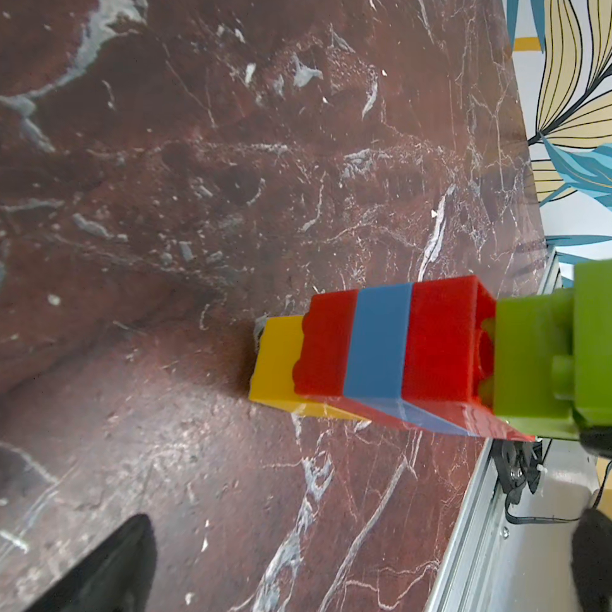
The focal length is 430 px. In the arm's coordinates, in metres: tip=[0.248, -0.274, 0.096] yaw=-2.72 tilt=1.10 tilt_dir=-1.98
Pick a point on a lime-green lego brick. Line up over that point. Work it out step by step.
Lime-green lego brick: at (570, 362)
Going straight down, the gripper lands at: (161, 478)
Gap right in the picture ~ 0.018 m
Gap up in the picture ~ 0.033 m
Picture right, in the arm's axes = (cos(yaw), sin(yaw)) = (cos(-2.72), sin(-2.72)) = (-0.912, -0.409)
Picture up, in the arm's axes = (-sin(yaw), cos(yaw)) = (0.409, -0.912)
Move = gap right * picture right + gap up * picture up = 0.018 * (-0.912, -0.409) + 0.033 * (0.409, -0.912) = (-0.003, -0.037) m
Target = tip + move = (0.248, -0.274) + (-0.003, -0.037) = (0.245, -0.311) m
Distance to move = sqrt((-0.003)**2 + (-0.037)**2) = 0.037 m
Lined up already (within 0.02 m)? 0.037 >= 0.02, so no
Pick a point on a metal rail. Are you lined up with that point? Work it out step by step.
Metal rail: at (455, 540)
Going straight down, the gripper lands at: (161, 478)
Gap right in the picture ~ 0.236 m
Gap up in the picture ~ -0.085 m
Picture right, in the arm's axes = (cos(yaw), sin(yaw)) = (cos(-2.72), sin(-2.72)) = (-0.912, -0.409)
Picture up, in the arm's axes = (-sin(yaw), cos(yaw)) = (0.409, -0.912)
Move = gap right * picture right + gap up * picture up = 0.236 * (-0.912, -0.409) + (-0.085) * (0.409, -0.912) = (-0.250, -0.019) m
Target = tip + move = (0.248, -0.274) + (-0.250, -0.019) = (-0.002, -0.293) m
Distance to move = sqrt((-0.250)**2 + (-0.019)**2) = 0.251 m
Lined up (within 0.02 m)? 0.251 >= 0.02, so no
